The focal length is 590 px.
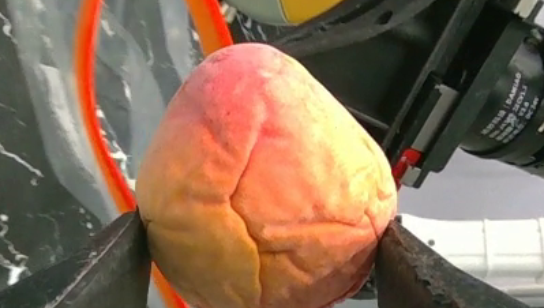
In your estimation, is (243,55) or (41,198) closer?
(243,55)

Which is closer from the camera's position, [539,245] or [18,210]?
[18,210]

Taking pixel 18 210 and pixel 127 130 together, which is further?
pixel 127 130

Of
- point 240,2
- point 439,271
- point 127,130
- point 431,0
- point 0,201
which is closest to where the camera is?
point 439,271

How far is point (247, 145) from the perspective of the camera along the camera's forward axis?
0.383 ft

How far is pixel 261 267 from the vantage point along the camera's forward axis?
0.122 metres

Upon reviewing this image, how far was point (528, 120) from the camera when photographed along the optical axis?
0.825 ft

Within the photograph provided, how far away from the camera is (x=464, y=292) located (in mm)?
92

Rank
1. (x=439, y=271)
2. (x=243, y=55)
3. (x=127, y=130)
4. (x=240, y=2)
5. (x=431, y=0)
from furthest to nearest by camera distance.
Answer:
(x=240, y=2), (x=127, y=130), (x=431, y=0), (x=243, y=55), (x=439, y=271)

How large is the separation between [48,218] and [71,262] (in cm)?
34.5

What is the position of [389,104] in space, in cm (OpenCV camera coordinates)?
(4.8, -2.0, 24.1)

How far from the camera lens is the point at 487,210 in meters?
0.839

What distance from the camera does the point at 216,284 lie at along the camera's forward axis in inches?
4.93

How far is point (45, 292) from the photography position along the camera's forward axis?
0.092 meters

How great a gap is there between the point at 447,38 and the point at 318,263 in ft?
0.440

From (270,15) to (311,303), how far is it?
486 mm

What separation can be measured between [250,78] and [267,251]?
0.036 metres

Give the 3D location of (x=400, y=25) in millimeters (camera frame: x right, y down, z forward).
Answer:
(49, -49, 226)

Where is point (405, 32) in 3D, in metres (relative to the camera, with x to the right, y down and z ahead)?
(0.052, -0.047, 0.228)

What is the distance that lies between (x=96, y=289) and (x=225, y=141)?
0.038 meters

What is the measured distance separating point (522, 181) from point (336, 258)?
749 millimetres

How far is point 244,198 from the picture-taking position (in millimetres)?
117

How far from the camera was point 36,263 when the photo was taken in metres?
0.413
